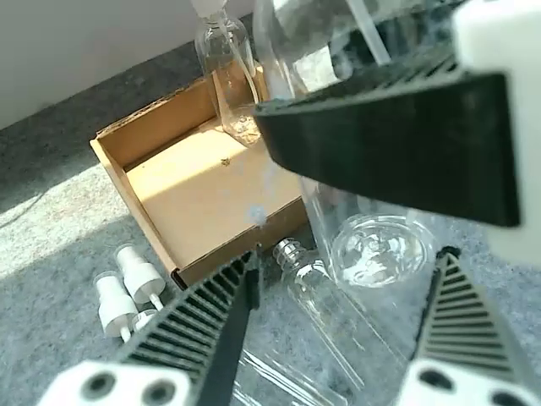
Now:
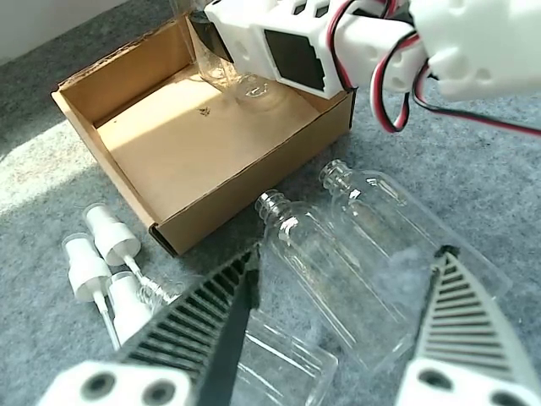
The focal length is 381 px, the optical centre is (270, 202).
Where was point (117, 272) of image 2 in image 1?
[144, 310]
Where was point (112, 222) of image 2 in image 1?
[141, 262]
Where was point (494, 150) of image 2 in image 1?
hidden
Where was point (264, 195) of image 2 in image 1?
[281, 243]
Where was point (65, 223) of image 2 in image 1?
[95, 261]
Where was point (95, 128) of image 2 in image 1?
[125, 172]
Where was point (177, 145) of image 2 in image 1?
[201, 190]
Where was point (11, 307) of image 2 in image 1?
[42, 339]
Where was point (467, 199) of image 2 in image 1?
[469, 252]
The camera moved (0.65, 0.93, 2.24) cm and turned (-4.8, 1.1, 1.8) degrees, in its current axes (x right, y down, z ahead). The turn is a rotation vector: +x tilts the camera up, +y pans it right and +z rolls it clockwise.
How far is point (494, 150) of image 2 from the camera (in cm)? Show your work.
Same point in image 1: hidden, so can't triangulate
Depth ≈ 24.8 cm
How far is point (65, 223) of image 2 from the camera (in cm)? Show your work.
Same point in image 1: (95, 261)
Lens distortion: small
With the camera's turn undone = (95, 261) rotated by (4.8, -1.1, -1.8) degrees = (89, 235)
Shift in x = 89 − 65 = 24 px
Pixels from centre = 89 − 270 = -181 px
Depth = (focal length × move right − pixels from centre × move ahead) / shift = (381 × 0.65 − (-181) × 2.24) / 24 = (247.65 − (-405.44)) / 24 = 653.09 / 24 = 27.2 cm
